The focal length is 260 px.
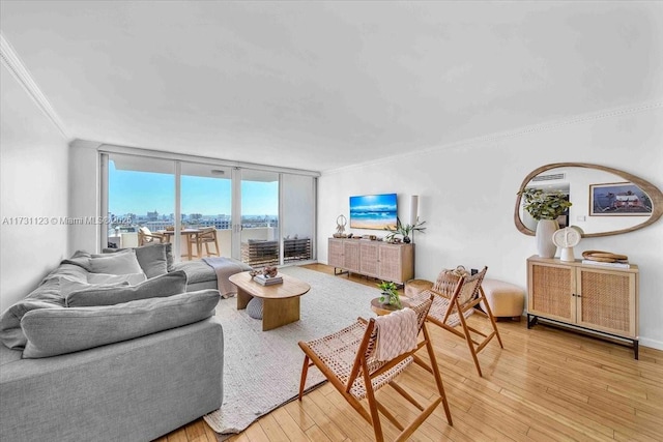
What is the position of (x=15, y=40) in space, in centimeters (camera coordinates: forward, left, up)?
(166, 205, 117)

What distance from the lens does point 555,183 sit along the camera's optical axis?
10.1 feet

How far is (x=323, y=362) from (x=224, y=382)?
1019 mm

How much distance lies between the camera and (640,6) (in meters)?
1.39

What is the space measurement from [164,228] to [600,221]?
6.40m

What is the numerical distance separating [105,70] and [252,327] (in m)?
2.74

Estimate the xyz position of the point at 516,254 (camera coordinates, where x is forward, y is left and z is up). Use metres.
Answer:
(3.38, -2.44, -0.44)

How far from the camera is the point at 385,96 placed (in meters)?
2.41

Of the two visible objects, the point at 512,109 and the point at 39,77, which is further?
the point at 512,109

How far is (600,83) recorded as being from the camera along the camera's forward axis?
2170 mm

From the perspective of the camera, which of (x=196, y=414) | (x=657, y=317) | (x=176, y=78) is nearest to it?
(x=196, y=414)

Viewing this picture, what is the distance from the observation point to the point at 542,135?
3.17 metres

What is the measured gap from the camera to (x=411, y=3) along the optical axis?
1.36 meters

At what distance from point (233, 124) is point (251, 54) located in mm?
1547

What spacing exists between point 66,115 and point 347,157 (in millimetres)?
3917

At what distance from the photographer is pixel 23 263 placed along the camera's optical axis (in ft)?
7.22

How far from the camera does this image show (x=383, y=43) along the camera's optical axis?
1.68 m

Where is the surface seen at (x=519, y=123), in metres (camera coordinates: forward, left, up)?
(3.11, -2.28, 1.18)

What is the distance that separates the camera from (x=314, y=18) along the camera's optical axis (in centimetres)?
146

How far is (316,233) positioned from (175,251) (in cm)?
327

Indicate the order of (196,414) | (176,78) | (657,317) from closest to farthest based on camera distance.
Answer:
(196,414) → (176,78) → (657,317)

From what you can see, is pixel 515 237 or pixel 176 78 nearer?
pixel 176 78
